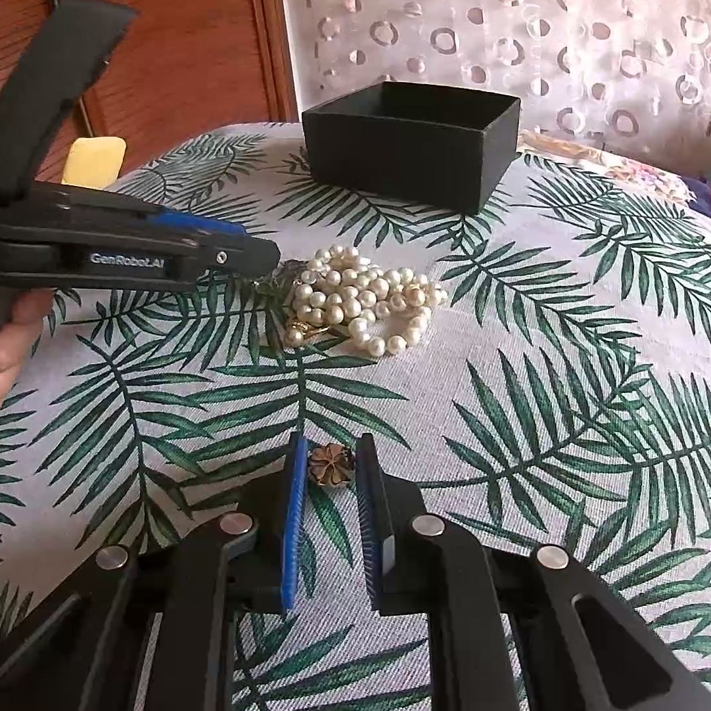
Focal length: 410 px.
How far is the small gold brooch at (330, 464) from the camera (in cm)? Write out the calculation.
Physical size ≈ 1.5 cm
Edge pixels: (330, 442), (330, 487)
Apparent size = 487 - 442 = 45 px
Depth = focal length * physical size / apparent size = 410 * 1.5 / 45 = 13.7 cm
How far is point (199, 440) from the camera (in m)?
0.145
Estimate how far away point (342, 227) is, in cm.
23.7
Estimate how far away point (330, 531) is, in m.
0.117
